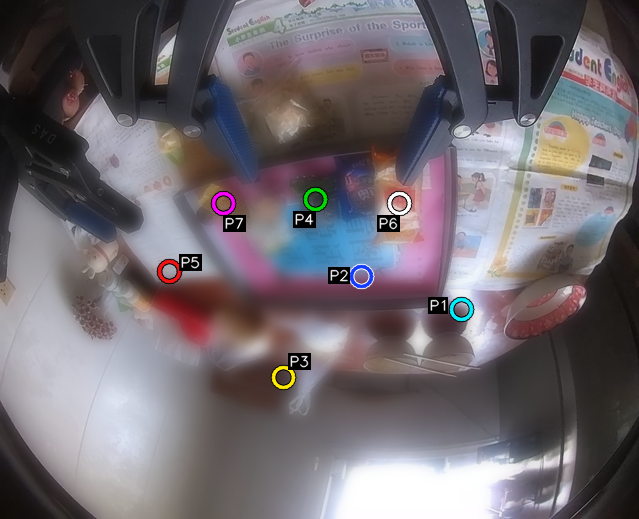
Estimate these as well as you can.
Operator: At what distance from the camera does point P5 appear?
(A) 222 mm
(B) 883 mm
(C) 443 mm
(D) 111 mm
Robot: C
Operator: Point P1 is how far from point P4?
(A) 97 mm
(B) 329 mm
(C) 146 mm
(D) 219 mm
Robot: B
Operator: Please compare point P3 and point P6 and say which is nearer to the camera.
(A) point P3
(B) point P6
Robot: B
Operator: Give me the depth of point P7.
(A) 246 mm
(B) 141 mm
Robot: A
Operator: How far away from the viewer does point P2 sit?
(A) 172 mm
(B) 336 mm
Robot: B
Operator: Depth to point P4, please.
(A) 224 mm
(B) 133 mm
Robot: A
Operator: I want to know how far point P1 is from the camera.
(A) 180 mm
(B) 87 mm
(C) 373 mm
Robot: C
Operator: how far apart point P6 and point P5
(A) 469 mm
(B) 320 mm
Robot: A
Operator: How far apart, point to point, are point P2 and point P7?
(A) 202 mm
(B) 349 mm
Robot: A
